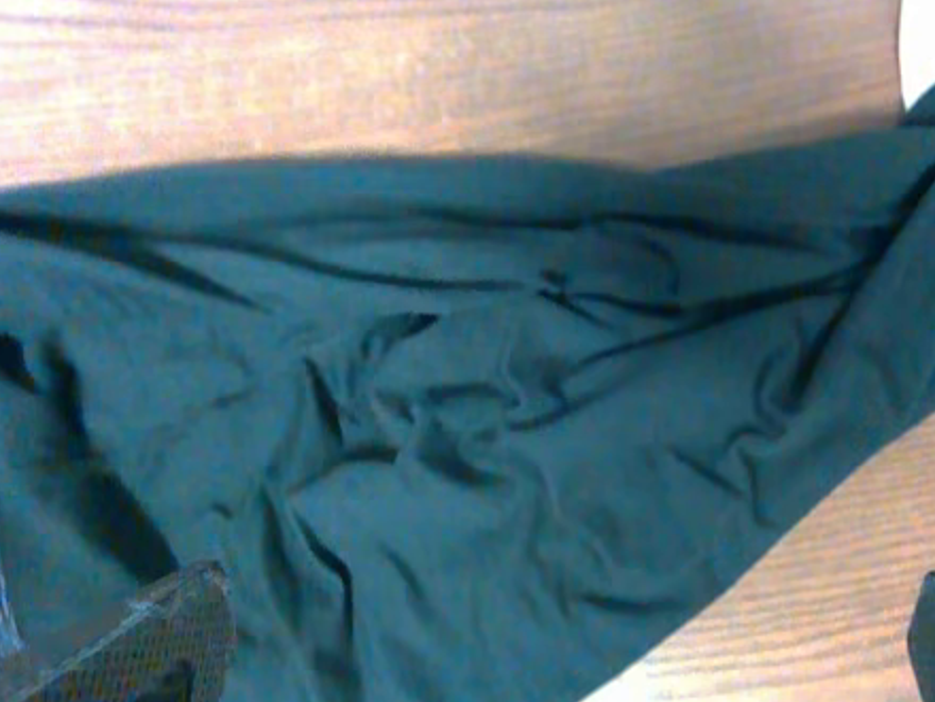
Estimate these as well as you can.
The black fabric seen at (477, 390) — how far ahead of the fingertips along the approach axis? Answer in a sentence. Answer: Along the tool axis, the black fabric seen at (477, 390) sits beyond the tool tip by 218mm.
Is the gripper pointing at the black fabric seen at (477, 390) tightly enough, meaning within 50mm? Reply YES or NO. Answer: NO
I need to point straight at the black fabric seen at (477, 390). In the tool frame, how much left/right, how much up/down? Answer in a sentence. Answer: The in-plane displacement from the gripper axis to the black fabric seen at (477, 390) amounts to 46mm to the left and 72mm down.
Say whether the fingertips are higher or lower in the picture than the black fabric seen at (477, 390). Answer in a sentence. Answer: The fingertips are lower in the picture.
